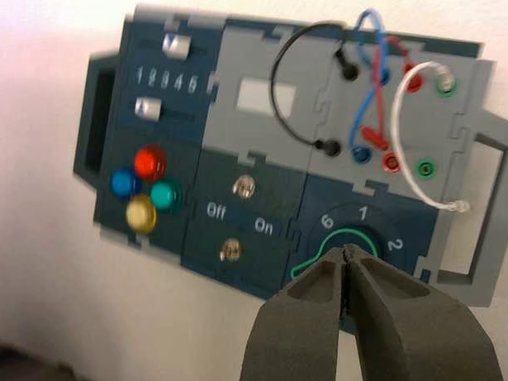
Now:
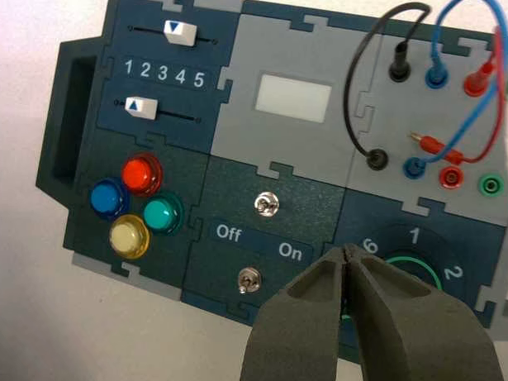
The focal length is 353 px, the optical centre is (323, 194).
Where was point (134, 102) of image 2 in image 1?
[143, 102]
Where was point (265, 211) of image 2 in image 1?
[244, 192]
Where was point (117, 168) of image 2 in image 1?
[131, 157]
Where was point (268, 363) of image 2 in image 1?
on the gripper
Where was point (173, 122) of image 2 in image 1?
[174, 119]
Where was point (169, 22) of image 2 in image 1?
[168, 35]
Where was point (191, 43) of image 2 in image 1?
[185, 56]
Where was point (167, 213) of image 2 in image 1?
[169, 194]
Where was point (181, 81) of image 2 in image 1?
[179, 84]
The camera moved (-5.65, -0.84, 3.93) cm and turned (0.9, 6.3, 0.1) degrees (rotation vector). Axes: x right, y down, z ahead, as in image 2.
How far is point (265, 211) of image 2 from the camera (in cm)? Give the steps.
Same point in image 1: (244, 192)
Lens distortion: small
Corrected for the turn = (244, 192) rotated by (-0.9, -6.3, -0.1) degrees = (202, 198)
Disparity in x = 202 - 265 = -63 px
Pixels from centre = 202 - 323 = -121 px
Depth = (focal length * move right - pixels from centre * move ahead) / disparity = (353 * (-5.65) - (-121) * 3.93) / (-63) = (-1994.45 - (-475.53)) / (-63) = -1518.92 / (-63) = 24.1 cm
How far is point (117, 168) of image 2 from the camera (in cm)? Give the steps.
Same point in image 1: (131, 157)
Lens distortion: small
Corrected for the turn = (131, 157) rotated by (-0.9, -6.3, -0.1) degrees = (78, 161)
Disparity in x = 78 - 117 = -39 px
Pixels from centre = 78 - 323 = -245 px
Depth = (focal length * move right - pixels from centre * move ahead) / disparity = (353 * (-5.65) - (-245) * 3.93) / (-39) = (-1994.45 - (-962.85)) / (-39) = -1031.6 / (-39) = 26.5 cm
